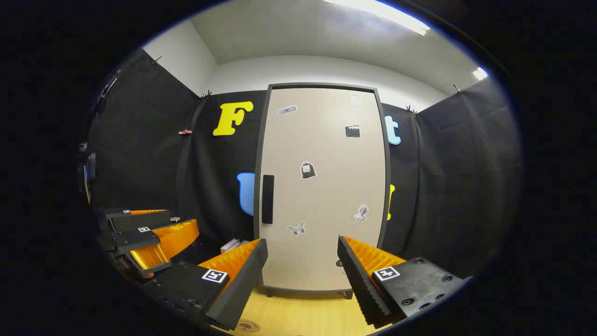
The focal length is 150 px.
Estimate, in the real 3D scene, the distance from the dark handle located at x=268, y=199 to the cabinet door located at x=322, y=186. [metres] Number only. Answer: 0.146
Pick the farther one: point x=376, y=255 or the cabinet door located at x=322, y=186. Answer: cabinet door located at x=322, y=186
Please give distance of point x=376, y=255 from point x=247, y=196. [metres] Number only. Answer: 0.942
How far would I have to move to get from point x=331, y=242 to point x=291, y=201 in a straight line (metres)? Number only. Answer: 0.179
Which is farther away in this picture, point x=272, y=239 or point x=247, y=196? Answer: point x=247, y=196
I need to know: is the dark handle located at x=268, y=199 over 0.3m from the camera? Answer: Yes.
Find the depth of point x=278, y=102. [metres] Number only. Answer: 0.441
